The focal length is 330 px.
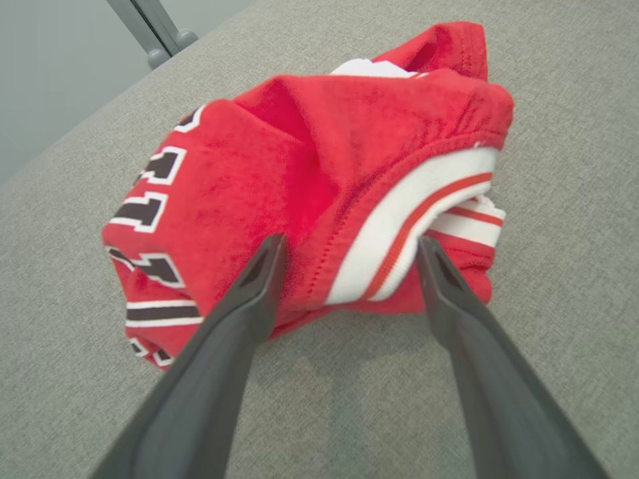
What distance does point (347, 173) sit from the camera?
9.6 cm

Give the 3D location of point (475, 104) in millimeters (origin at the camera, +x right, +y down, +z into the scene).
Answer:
(57, -49, 112)

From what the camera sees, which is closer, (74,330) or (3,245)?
(74,330)

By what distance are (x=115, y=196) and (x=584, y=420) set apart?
303 millimetres

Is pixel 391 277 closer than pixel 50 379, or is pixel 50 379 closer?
pixel 391 277

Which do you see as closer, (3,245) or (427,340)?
(427,340)

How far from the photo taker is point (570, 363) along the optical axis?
0.14 meters

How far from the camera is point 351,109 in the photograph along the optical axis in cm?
10.5

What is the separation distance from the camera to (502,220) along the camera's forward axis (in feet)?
0.44

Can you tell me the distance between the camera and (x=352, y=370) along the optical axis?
0.15 meters

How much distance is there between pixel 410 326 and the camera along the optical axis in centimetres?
15.5

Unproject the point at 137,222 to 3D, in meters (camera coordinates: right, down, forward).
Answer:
(-0.057, -0.005, 0.104)

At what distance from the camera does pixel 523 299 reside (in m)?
0.15

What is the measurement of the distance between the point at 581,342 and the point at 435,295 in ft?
0.38

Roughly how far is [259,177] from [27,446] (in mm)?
196

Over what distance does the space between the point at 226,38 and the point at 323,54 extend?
12.4 cm

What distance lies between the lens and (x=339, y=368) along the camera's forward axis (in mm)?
154

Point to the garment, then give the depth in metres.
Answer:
[315,167], 0.108 metres
